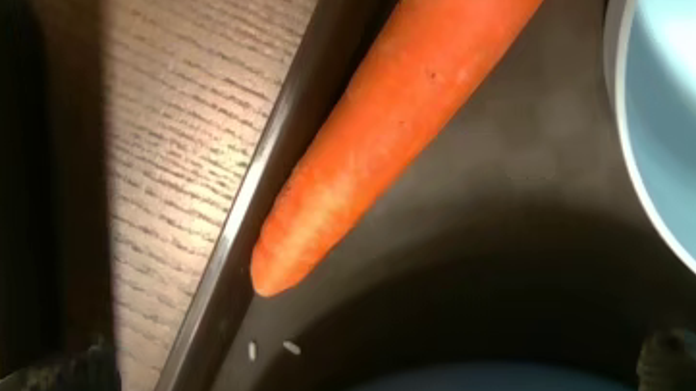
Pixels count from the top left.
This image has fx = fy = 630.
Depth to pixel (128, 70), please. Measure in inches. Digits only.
6.8

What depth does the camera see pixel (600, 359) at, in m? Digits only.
0.192

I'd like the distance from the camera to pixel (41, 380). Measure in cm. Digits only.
8.0

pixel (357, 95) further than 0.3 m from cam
Nope

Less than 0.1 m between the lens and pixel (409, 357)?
Nope

